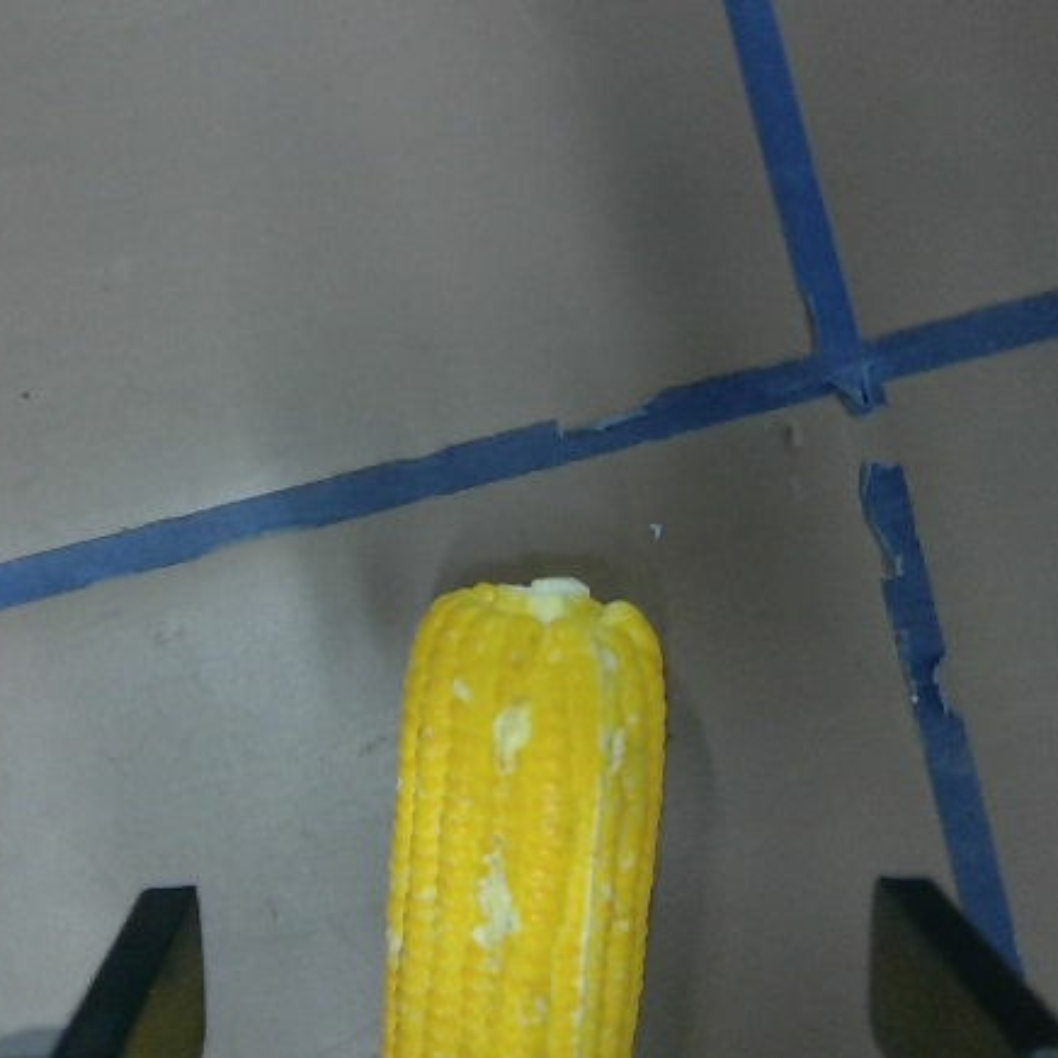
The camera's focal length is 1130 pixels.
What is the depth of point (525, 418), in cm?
24.3
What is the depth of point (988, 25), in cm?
23.5
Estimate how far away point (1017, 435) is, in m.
0.238
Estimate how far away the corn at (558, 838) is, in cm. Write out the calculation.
Real size ≈ 4.8 cm
Edges: (396, 825), (653, 846)
Size in the image = √((653 − 396)² + (846 − 825)²) = 258 px
Distance = focal length × real size / size in the image = 1130 × 4.8 / 258 = 21.0 cm
